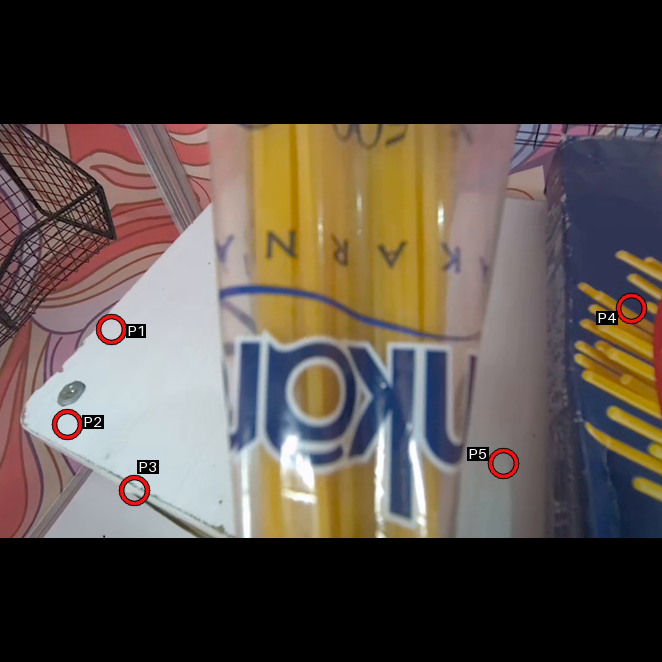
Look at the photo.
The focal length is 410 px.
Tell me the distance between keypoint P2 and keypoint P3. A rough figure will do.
5 cm
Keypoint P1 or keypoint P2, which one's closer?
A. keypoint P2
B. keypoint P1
A
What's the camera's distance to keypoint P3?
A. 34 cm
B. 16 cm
B
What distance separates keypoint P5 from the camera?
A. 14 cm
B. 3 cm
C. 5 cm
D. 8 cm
A
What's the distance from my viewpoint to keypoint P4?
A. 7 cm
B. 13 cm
B
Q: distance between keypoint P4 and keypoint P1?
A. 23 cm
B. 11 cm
A
